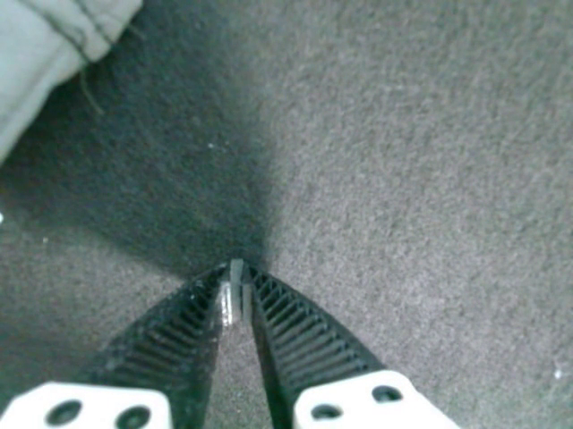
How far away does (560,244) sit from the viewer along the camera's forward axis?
0.478ft

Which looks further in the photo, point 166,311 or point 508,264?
point 508,264

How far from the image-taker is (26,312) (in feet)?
0.50

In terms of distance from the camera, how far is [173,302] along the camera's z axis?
106 mm

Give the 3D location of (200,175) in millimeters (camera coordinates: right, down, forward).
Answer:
(-29, -13, 137)

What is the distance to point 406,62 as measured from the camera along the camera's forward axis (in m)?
0.13

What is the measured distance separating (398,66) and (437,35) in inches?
0.56

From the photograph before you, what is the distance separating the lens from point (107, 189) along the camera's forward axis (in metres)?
0.14

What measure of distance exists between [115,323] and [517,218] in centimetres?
15.0

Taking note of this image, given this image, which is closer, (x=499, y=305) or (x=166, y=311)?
(x=166, y=311)

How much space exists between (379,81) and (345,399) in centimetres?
9.5

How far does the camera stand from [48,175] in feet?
0.45

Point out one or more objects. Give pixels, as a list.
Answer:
- grey garment [45, 45]

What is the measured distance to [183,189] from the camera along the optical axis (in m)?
0.14

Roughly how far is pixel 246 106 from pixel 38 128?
0.222ft

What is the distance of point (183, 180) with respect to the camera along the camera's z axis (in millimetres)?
137

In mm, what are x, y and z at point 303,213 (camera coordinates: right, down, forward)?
(6, -1, 141)
